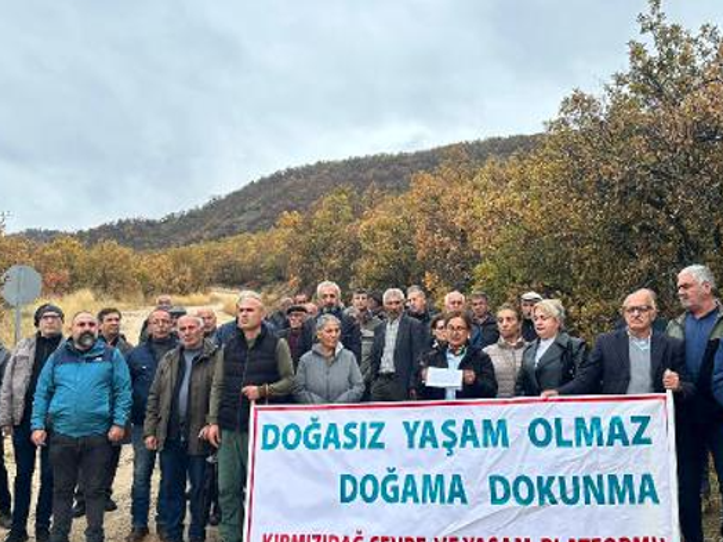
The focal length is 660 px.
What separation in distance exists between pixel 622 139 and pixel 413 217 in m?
16.2

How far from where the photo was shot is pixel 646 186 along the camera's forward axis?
355 inches

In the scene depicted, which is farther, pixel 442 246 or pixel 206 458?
pixel 442 246

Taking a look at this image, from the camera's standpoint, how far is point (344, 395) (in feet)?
18.2

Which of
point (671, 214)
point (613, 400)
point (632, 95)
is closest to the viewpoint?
point (613, 400)

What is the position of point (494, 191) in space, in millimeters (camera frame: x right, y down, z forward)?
(3592, -2151, 17796)

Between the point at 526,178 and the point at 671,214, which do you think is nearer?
the point at 671,214

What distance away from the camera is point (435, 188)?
26.3m

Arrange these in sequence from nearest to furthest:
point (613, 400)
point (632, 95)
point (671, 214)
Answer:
point (613, 400) < point (671, 214) < point (632, 95)

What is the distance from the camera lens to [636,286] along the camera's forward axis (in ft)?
30.5

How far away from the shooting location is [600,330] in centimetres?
1019

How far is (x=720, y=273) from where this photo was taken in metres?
8.65

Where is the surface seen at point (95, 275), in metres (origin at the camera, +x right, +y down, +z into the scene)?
(-17.13, 0.28, 42.71)

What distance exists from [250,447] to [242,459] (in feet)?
1.05

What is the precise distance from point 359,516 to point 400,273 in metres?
21.4

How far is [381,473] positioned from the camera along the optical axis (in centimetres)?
504

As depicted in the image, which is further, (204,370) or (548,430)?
(204,370)

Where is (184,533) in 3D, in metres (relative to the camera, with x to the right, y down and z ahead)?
(-1.65, 2.44, 6.12)

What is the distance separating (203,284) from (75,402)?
47.8 meters

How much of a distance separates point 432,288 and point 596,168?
1258 centimetres

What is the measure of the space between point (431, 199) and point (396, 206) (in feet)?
30.4

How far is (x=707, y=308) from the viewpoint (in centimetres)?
489

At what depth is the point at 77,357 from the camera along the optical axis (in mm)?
5809
